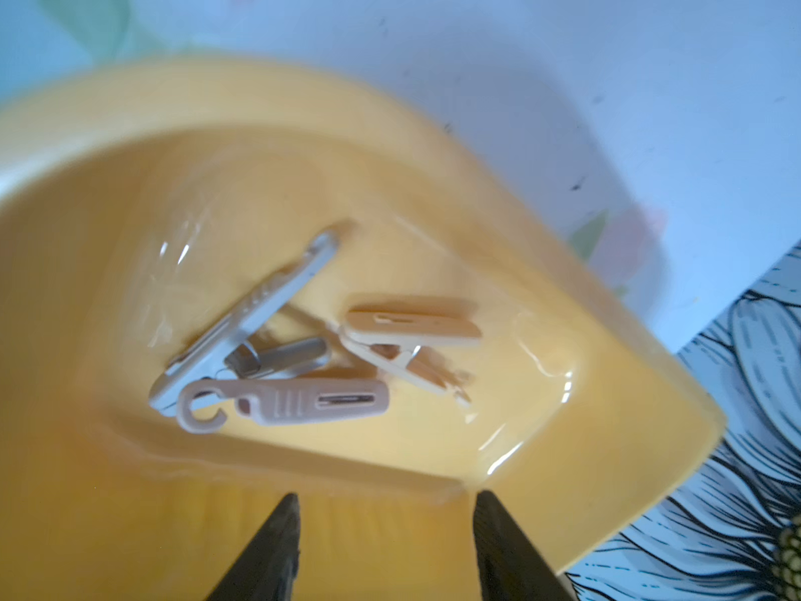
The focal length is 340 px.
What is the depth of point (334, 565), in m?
0.16
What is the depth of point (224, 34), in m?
0.08
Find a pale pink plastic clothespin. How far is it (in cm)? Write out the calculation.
Pixel: (374, 332)
Endpoints: (391, 373), (419, 314)
Size in the image = sqrt((419 - 391)**2 + (373 - 314)**2) = 65 px
True size ~ 2.5 cm
Distance from the camera = focal length * true size / size in the image = 340 * 2.5 / 65 = 13.1 cm
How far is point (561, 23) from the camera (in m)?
0.10
